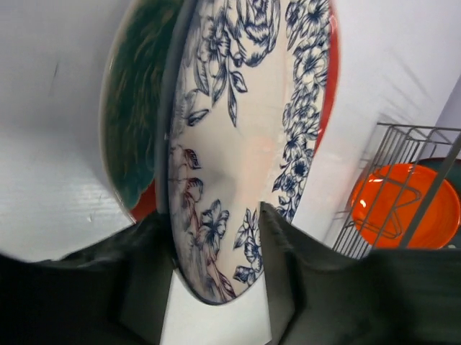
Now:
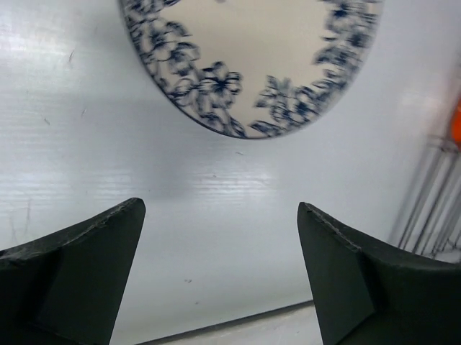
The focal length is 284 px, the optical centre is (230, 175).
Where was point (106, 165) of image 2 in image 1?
hidden
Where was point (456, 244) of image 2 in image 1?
hidden
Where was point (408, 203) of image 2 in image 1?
hidden
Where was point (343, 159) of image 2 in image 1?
hidden
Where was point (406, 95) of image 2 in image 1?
[325, 188]
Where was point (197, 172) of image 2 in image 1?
hidden
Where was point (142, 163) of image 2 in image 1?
hidden
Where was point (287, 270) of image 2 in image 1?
out of view
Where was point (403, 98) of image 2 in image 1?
[322, 190]
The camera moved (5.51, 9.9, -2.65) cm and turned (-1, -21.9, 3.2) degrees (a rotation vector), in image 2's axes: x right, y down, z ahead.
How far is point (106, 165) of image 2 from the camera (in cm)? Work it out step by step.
Match in image 1: hidden, so can't triangulate
Depth: about 23.9 cm
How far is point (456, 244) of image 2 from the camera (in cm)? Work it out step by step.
Match in image 1: hidden, so can't triangulate
Depth: about 55.2 cm
